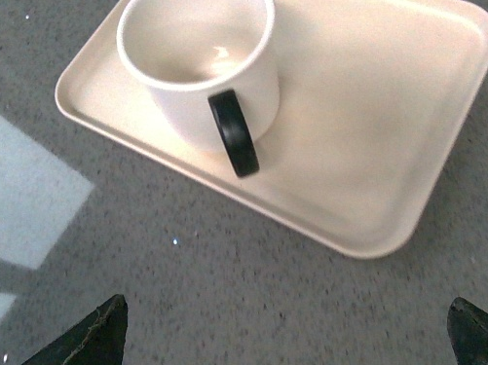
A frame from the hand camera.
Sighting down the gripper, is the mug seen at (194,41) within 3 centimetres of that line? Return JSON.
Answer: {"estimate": false}
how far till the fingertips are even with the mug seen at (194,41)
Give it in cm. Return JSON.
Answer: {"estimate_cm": 22.3}
